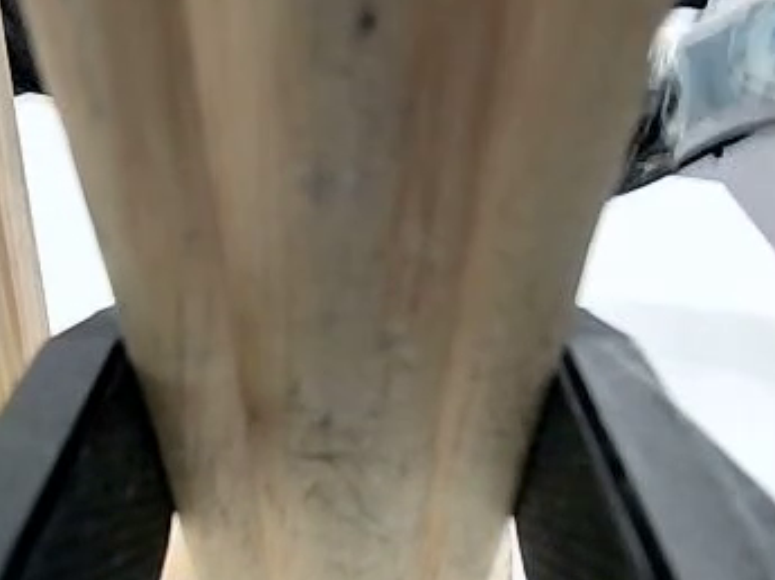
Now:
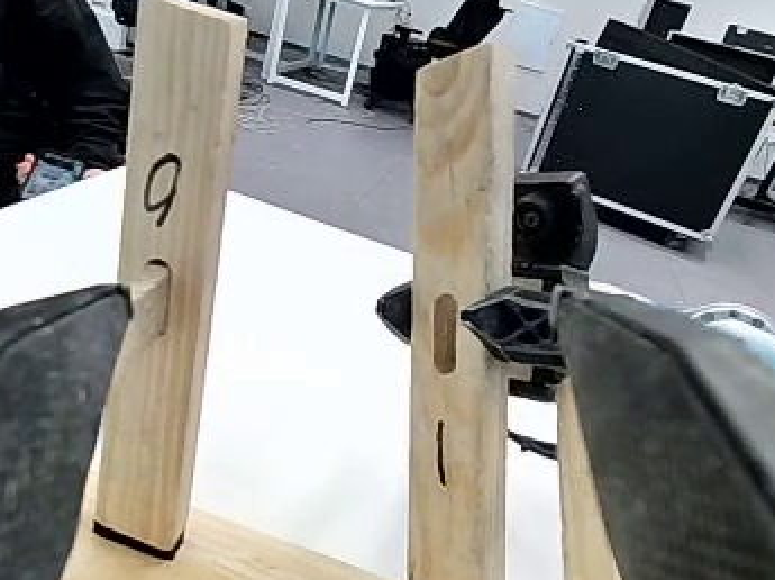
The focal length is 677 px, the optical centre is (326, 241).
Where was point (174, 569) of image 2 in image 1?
hidden
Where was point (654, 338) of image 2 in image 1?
on the gripper
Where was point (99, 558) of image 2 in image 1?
out of view
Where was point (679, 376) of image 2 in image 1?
on the gripper
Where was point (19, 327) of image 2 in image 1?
on the gripper
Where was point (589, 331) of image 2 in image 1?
on the gripper
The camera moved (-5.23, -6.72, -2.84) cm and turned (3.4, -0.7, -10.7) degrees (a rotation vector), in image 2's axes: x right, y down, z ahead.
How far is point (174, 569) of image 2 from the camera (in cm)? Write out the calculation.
Match in image 1: hidden, so can't triangulate
Depth by eye ≈ 28.3 cm
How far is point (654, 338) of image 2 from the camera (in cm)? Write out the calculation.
Match in image 1: it moves with the camera, so can't triangulate
Depth by eye ≈ 7.4 cm
